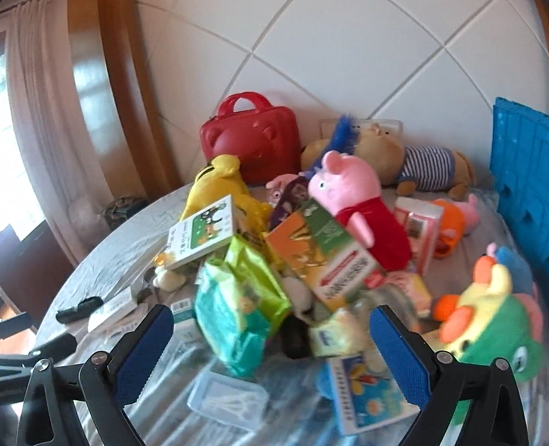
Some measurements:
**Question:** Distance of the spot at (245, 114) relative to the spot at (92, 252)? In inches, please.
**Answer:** Around 25.6 in.

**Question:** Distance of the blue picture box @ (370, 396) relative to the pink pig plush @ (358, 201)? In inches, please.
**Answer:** Around 9.7 in.

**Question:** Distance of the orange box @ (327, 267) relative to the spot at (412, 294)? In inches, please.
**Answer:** Around 4.7 in.

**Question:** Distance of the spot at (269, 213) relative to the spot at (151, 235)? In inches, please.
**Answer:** Around 15.1 in.

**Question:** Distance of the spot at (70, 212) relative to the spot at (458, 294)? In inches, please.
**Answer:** Around 70.1 in.

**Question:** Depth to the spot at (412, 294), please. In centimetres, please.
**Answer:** Around 25.7 cm.

